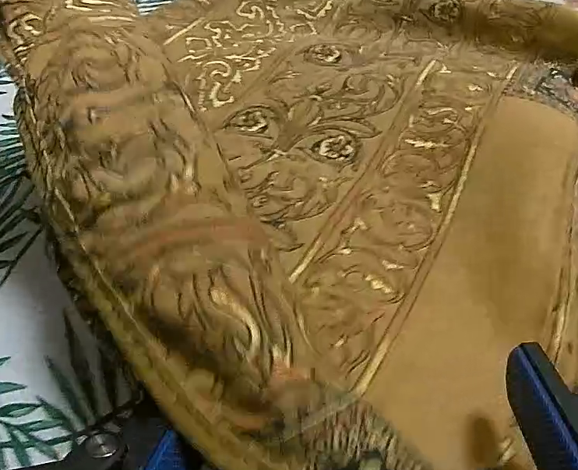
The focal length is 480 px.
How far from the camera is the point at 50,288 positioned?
0.654ft

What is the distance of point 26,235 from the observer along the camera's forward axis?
0.219 m

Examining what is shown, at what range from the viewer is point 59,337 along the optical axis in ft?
0.606

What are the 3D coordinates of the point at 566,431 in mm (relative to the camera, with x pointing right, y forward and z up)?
(52, 77, -39)

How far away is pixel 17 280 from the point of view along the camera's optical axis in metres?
0.202

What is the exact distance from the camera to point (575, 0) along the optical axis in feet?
3.384

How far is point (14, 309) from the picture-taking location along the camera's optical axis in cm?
19.2

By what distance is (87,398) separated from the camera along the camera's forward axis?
16.8 cm

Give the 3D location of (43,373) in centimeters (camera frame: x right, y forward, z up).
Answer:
(-10.2, 17.4, -5.5)

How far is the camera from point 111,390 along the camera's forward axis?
17.0 cm

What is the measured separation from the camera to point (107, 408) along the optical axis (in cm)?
16.5
